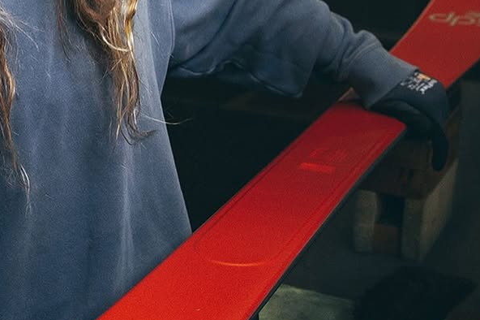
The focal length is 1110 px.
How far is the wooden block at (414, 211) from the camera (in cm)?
293.8
